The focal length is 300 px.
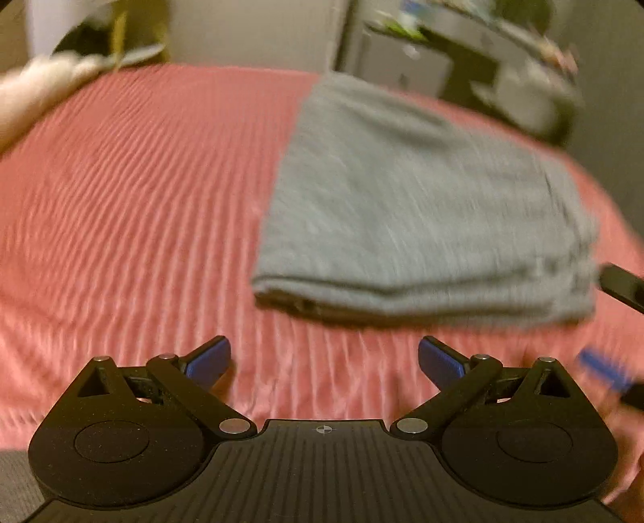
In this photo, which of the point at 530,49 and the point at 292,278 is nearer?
the point at 292,278

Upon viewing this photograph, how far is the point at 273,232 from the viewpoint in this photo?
0.198 metres

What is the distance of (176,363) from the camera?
93 millimetres

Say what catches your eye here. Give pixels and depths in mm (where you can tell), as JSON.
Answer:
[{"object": "red ribbed bed", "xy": [141, 181], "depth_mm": 254}, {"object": "grey pants", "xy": [423, 209]}]

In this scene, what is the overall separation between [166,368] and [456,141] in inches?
11.34

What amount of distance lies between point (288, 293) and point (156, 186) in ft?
0.594

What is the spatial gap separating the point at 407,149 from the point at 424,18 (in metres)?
1.540

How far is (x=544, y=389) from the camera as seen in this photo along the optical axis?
73 millimetres

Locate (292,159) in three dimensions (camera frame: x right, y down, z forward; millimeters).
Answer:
(-24, -89, 237)

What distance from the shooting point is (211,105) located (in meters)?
0.361

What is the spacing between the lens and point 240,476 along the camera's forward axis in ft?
0.152

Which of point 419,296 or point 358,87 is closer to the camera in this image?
point 419,296

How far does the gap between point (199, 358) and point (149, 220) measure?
0.573 ft

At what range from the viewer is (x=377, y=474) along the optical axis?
47 mm

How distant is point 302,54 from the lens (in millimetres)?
1476

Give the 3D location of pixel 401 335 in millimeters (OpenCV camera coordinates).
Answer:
(55, 47, 203)

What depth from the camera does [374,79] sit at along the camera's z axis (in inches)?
49.06
